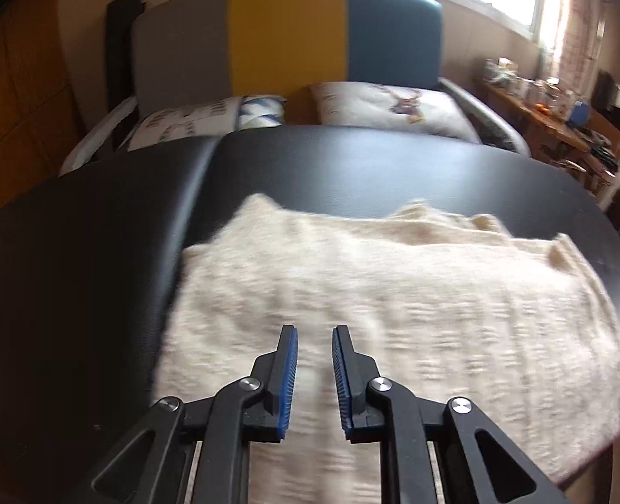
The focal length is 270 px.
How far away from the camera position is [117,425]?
0.143m

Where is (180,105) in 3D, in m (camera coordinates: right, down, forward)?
(-0.459, -0.519, 0.746)

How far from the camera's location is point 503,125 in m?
0.553

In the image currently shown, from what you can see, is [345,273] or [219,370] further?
[345,273]

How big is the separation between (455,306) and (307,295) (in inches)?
4.50

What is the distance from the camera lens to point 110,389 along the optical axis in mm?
162

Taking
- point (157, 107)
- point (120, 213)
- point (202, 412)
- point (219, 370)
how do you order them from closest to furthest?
point (202, 412) → point (219, 370) → point (120, 213) → point (157, 107)

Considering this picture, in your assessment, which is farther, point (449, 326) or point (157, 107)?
point (157, 107)

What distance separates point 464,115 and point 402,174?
2.064 feet

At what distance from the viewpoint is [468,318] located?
0.169m

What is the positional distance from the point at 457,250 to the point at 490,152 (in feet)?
1.200

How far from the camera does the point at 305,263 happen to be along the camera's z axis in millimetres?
209

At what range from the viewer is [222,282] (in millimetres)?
200

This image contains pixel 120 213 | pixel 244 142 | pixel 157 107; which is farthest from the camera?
pixel 157 107

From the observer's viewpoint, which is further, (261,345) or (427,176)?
(427,176)

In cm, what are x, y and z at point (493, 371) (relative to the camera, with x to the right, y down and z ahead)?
(13.3, 8.6, 14.1)

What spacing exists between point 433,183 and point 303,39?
69.3 centimetres

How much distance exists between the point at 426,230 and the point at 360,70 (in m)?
0.779

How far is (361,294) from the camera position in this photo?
0.609 feet

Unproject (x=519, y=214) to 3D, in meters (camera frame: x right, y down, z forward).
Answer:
(0.321, -0.060, 0.308)

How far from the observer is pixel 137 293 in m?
0.225

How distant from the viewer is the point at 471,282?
0.190 metres

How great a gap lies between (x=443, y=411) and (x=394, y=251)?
6.34 inches
